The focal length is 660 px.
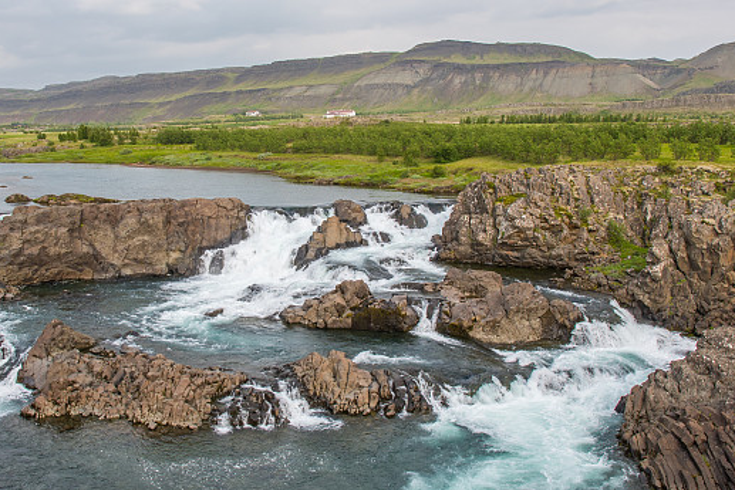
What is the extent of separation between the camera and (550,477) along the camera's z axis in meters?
26.4

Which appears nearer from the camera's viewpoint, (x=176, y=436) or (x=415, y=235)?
(x=176, y=436)

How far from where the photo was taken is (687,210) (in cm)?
5210

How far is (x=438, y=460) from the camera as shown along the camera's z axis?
2725 cm

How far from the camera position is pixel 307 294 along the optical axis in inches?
1890

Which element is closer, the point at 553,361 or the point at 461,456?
the point at 461,456

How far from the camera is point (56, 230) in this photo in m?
51.7

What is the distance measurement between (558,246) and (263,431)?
36624 millimetres

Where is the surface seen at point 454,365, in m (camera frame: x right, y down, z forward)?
(4.49, 6.37, 35.87)

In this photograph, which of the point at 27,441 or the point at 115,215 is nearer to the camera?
the point at 27,441

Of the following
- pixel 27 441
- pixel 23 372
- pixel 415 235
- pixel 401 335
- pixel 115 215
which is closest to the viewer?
pixel 27 441

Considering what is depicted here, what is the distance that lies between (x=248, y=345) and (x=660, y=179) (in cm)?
4453

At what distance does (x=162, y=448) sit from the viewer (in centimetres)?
2703

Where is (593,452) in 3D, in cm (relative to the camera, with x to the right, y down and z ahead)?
(913, 847, 2839)

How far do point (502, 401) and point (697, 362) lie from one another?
28.0ft

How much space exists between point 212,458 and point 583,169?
49.9 m

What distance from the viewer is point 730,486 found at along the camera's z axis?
81.5 feet

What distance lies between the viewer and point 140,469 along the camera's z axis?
25441mm

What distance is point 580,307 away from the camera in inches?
1773

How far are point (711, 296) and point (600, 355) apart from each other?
1010 centimetres

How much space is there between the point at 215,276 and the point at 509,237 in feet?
83.4

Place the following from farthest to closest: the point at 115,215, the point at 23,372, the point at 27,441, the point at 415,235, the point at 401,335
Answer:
the point at 415,235, the point at 115,215, the point at 401,335, the point at 23,372, the point at 27,441

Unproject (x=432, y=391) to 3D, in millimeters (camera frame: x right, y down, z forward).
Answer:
(3084, 7073, 32761)
